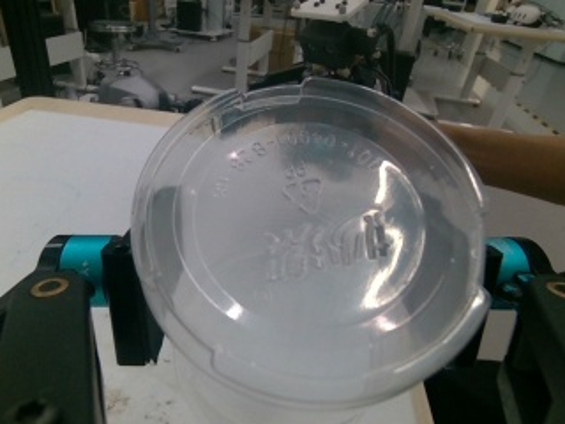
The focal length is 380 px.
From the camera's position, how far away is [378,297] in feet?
0.269

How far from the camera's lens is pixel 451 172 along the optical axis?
0.308 ft

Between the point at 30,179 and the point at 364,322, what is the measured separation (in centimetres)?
43.3

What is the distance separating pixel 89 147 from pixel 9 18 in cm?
94.0

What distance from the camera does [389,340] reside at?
0.078 metres

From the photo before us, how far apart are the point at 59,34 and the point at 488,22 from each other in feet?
8.911

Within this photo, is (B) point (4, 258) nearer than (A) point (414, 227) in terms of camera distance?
No

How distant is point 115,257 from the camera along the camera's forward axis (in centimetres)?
8.2

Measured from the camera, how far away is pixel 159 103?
6.438ft

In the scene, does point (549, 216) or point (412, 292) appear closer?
point (412, 292)

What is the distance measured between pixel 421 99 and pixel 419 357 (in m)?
3.238

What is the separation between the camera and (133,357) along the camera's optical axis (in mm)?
87

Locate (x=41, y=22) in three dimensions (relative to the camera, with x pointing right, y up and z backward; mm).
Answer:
(-749, 592, -1115)

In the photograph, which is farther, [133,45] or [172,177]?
[133,45]

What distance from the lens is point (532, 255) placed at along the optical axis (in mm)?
92

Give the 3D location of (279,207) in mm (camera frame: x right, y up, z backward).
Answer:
(-1, 1, -89)

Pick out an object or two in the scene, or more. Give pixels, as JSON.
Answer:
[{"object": "clear cup", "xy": [308, 239]}]

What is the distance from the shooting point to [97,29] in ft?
8.157
